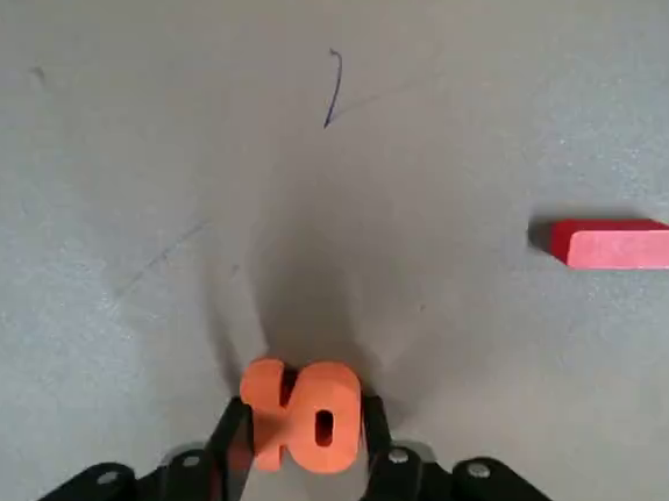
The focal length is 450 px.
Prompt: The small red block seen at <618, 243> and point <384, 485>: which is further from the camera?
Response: small red block seen at <618, 243>

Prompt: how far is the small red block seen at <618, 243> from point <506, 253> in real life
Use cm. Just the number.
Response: 3.0

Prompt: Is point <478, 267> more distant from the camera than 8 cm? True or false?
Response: true

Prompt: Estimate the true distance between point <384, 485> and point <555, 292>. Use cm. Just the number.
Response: 8.5

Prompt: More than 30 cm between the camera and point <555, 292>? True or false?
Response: false

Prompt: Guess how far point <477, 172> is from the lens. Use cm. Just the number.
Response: 13.4

